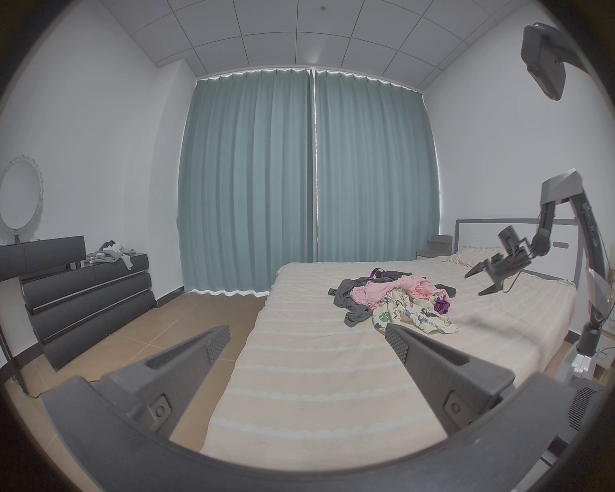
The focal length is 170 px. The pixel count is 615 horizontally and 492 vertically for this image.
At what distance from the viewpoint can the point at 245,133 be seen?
5.223 ft

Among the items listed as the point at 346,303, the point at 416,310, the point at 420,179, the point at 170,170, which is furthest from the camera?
the point at 420,179

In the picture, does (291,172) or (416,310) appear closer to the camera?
(416,310)

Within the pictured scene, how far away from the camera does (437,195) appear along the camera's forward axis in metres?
1.81

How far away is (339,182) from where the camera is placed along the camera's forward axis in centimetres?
172.1

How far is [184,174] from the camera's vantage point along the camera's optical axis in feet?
5.17

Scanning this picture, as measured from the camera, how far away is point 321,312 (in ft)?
2.00

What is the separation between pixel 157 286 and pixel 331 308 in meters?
1.76

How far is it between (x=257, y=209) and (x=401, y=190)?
1.69 meters

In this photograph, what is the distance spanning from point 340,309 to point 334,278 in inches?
16.74

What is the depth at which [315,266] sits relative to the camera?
4.538ft

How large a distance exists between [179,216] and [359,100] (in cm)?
262.5

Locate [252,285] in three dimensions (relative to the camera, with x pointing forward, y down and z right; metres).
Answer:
(1.828, 0.450, -0.626)

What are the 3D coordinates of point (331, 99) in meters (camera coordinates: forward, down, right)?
(1.601, -1.781, 0.300)

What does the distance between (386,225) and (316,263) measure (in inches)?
38.35

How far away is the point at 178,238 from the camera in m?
1.66

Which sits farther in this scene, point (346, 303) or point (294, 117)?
point (294, 117)

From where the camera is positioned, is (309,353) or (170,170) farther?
(170,170)

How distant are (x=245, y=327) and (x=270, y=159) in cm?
165.2

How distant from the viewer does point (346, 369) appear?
0.32 metres

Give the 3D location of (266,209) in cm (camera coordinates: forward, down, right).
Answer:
(172.5, -38.9, -42.5)

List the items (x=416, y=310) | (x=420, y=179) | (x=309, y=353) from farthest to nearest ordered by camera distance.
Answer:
(x=420, y=179), (x=416, y=310), (x=309, y=353)

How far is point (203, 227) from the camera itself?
5.533 feet
